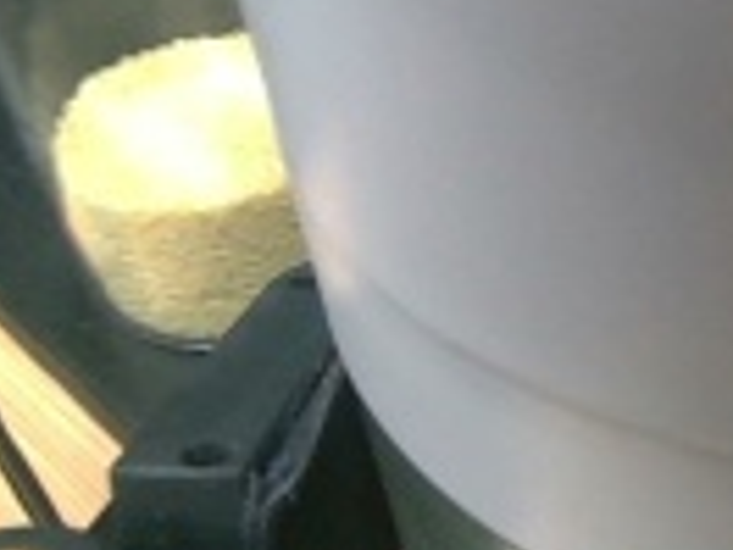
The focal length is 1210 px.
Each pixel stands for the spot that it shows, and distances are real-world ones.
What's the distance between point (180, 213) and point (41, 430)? About 29.3 centimetres.
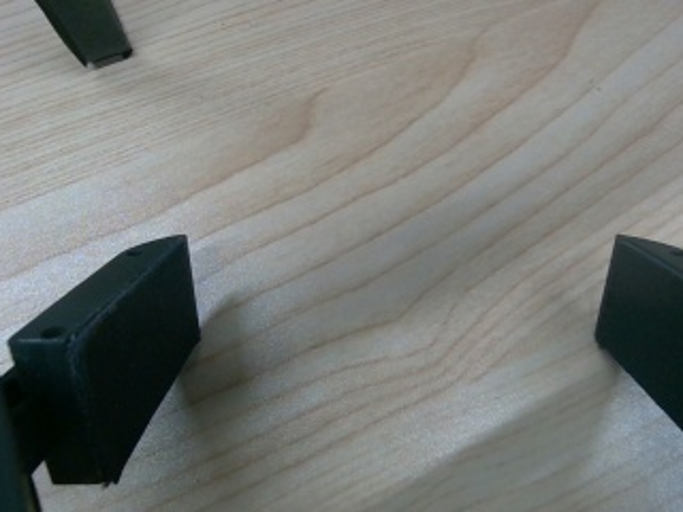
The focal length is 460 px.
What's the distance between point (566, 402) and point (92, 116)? About 13.4 centimetres.
